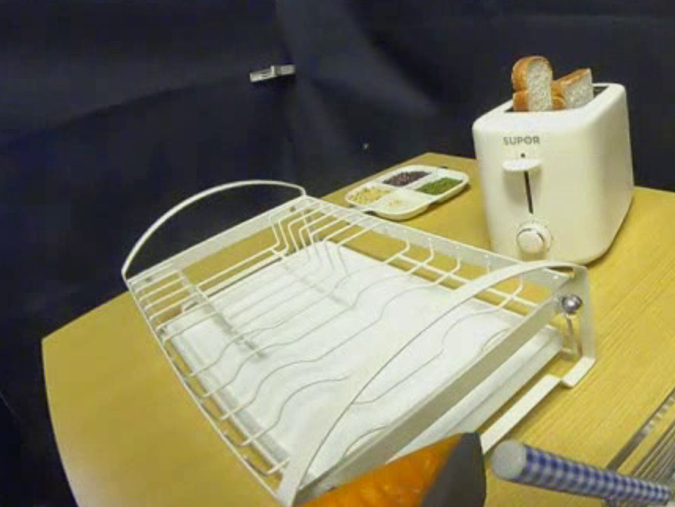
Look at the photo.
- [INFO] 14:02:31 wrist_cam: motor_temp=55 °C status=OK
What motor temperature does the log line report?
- 55 °C
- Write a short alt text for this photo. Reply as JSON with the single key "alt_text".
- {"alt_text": "A white wire rack on a wooden table, with a toaster holding bread and a divided dish behind it"}
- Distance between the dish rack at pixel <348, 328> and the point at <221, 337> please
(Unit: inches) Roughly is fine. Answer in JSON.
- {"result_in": 6}
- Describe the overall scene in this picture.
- A wooden table stands in front of dark fabric, with an empty white wire rack in the middle. Behind the rack are a white toaster with bread sticking out of the top and a white divided dish of small grains or beans. Part of an orange gripper finger and a blue checkered rod show at the bottom edge.
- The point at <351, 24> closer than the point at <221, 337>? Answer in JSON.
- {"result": false}
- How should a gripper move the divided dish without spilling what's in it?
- Keep it level and move slowly.
